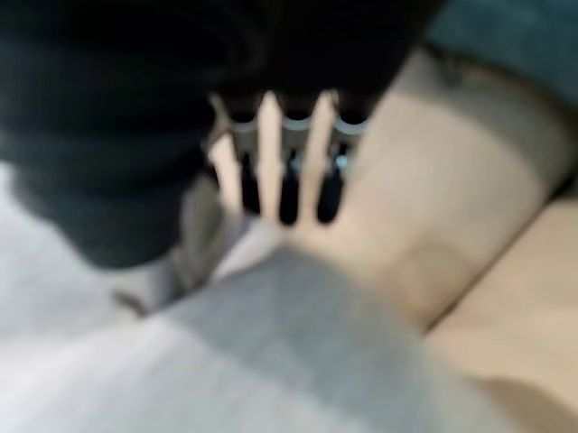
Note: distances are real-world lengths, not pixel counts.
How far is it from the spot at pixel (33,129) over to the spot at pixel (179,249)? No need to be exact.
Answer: 2 inches
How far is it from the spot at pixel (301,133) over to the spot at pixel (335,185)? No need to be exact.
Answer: 1 inch
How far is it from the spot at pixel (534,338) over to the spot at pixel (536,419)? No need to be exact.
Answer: 2 inches
